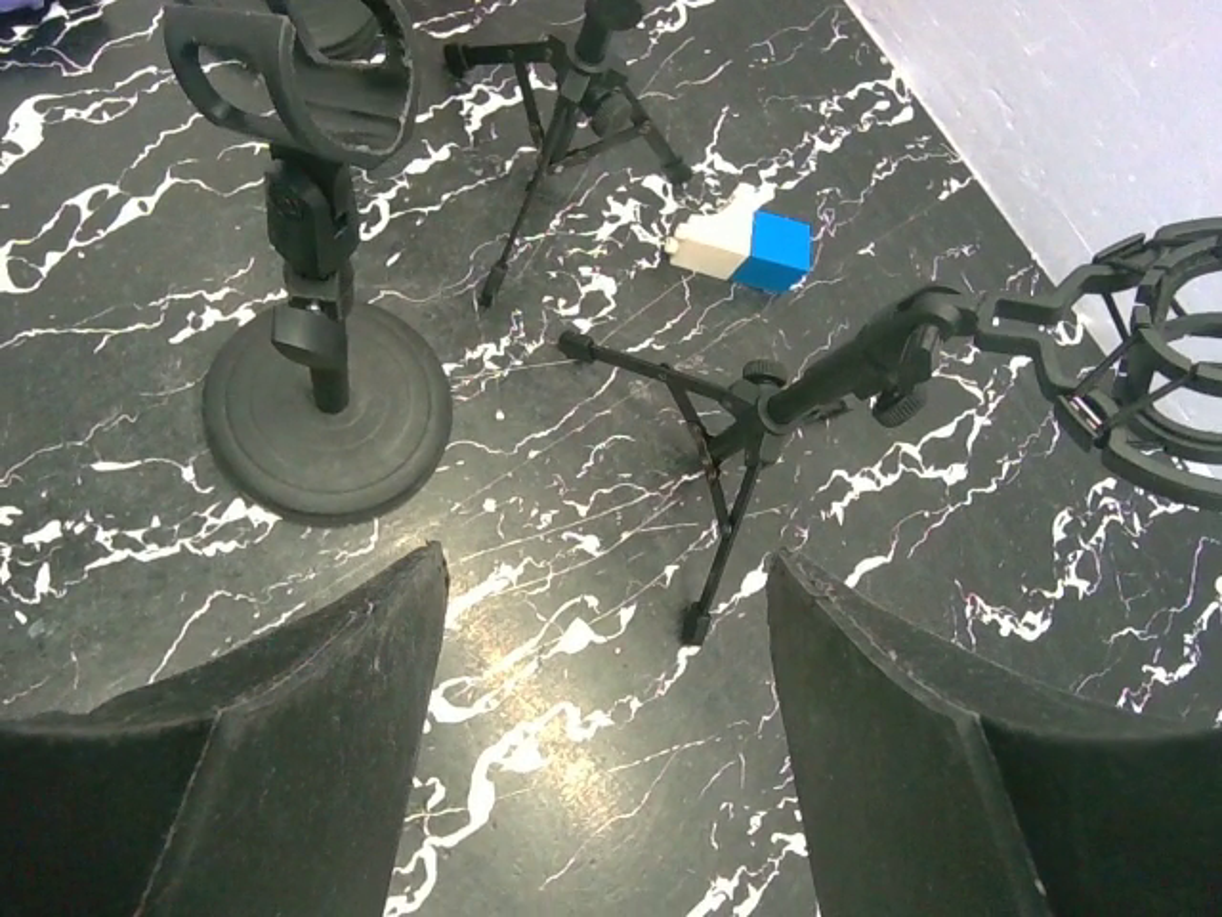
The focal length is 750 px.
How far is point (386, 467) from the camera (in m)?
0.372
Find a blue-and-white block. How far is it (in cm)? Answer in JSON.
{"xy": [753, 247], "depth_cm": 43.7}
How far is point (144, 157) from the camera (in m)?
0.376
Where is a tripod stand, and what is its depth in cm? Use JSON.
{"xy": [592, 85], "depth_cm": 35.6}
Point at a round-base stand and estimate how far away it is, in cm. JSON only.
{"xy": [325, 469], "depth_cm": 36.4}
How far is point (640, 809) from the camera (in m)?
0.370
